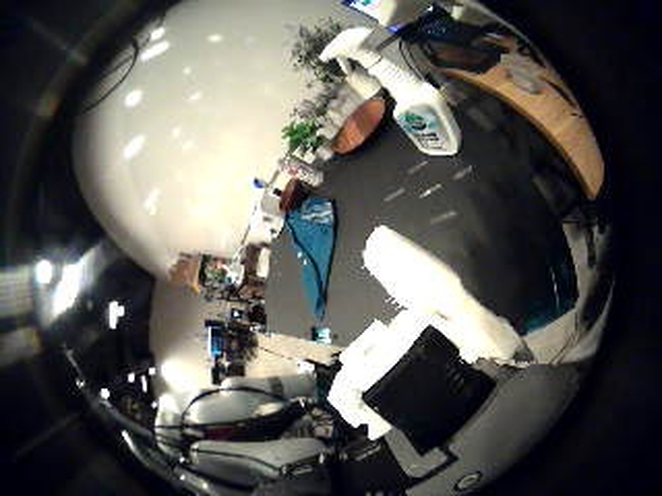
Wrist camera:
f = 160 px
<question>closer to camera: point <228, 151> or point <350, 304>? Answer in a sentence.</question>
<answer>That would be point <350, 304>.</answer>
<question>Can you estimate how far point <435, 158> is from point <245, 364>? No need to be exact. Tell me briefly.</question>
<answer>About 235 inches apart.</answer>
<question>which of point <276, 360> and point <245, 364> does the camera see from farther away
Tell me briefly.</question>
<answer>Point <245, 364>, I'd say.</answer>
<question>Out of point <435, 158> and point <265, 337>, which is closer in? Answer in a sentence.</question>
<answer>Point <435, 158> is closer to the camera.</answer>
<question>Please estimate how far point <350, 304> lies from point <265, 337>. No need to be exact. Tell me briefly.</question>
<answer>133 inches</answer>
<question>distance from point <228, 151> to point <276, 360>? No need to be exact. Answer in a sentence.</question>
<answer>They're about 119 inches apart.</answer>
